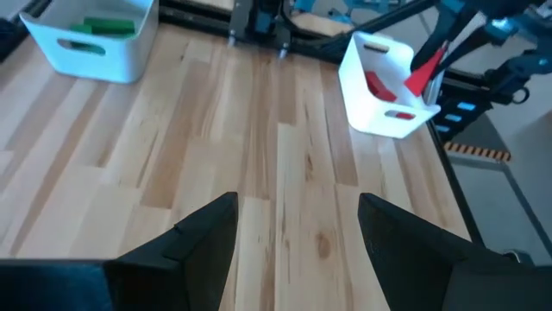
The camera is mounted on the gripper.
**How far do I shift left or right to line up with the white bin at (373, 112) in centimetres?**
Right by 14.8 cm.

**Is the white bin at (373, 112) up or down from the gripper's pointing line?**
Down.

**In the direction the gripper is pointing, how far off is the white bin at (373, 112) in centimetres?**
36.9 cm.

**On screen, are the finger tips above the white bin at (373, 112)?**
No.

